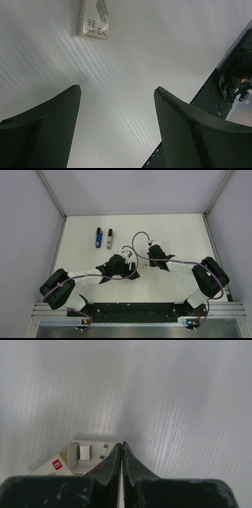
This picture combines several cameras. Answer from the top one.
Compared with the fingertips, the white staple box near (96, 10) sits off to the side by 2.0 cm to the left.
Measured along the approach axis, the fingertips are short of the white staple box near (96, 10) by 7.4 cm.
